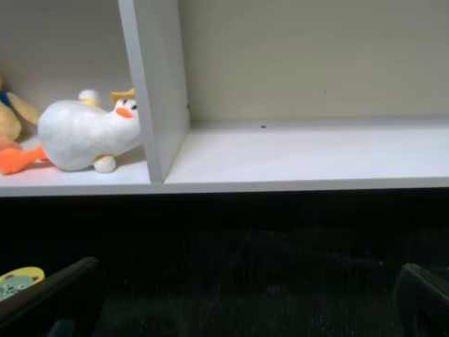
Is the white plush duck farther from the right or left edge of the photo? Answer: right
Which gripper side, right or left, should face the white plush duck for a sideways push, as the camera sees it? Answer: left
